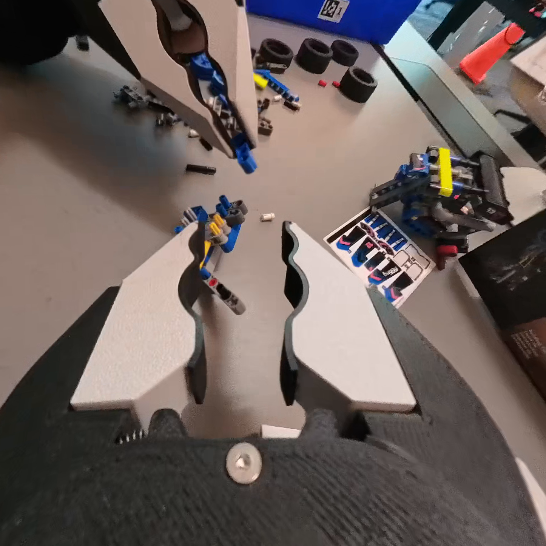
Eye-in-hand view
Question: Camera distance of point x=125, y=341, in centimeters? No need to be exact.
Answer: About 7 cm from the camera.

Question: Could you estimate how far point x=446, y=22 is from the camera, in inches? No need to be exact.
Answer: I'd say 76 in.

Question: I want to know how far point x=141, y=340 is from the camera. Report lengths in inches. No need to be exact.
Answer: Maybe 3 in.

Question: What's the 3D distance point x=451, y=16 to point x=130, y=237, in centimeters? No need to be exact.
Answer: Close to 263 cm.

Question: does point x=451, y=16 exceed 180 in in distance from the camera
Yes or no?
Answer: no

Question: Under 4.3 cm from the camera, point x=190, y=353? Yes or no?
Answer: no

